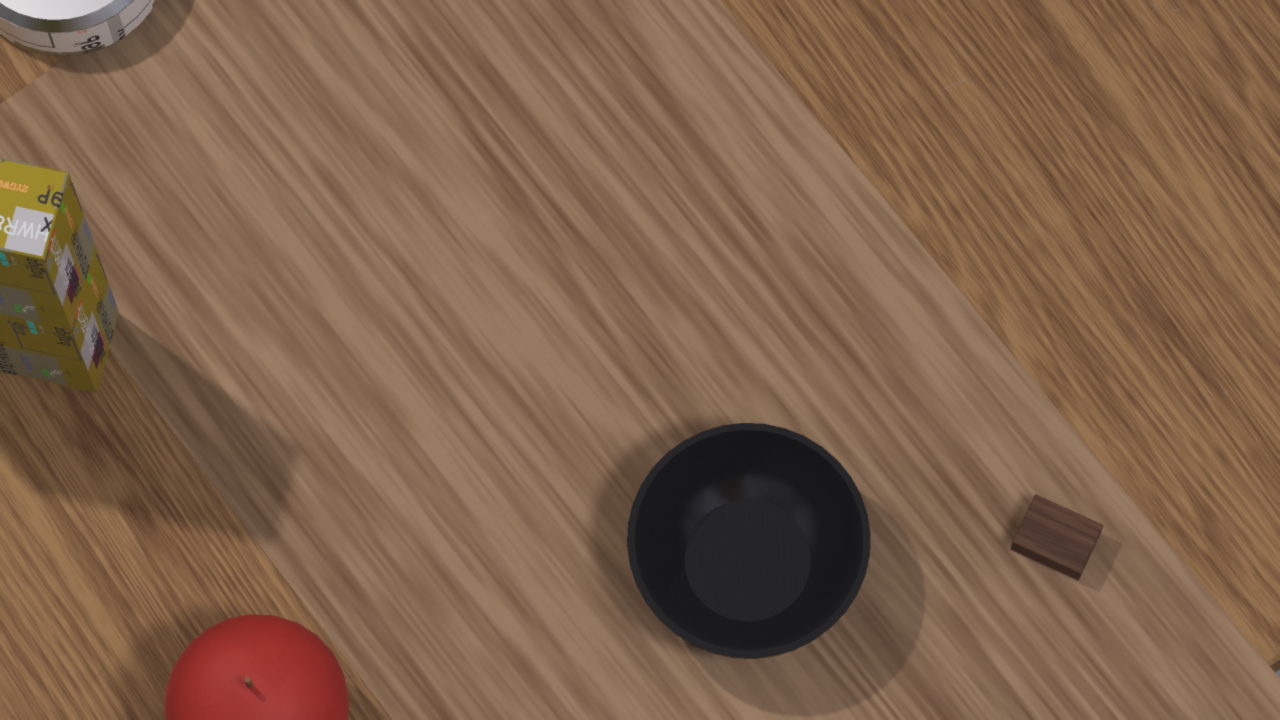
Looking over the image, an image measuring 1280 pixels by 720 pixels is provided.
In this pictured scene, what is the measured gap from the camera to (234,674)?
70.98 inches

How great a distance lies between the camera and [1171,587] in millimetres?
1879

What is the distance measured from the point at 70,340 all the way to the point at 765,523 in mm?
291

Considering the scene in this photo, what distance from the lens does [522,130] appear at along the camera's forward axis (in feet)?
6.371

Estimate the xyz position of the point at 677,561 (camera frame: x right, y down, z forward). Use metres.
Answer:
(0.015, 0.082, 1.878)

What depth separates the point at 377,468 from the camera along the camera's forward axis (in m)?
1.897

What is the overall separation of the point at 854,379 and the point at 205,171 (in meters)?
0.286

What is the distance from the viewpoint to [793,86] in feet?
6.392

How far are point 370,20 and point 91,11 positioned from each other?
0.119 m

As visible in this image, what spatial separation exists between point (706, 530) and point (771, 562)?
30mm

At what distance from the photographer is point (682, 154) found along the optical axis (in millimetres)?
1938

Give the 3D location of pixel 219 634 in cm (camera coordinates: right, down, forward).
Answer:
(-16.5, 10.8, 181.7)

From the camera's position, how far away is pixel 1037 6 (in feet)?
6.426

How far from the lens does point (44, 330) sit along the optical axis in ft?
6.027

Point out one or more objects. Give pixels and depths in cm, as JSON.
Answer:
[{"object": "bowl", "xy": [748, 540], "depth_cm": 188.2}]
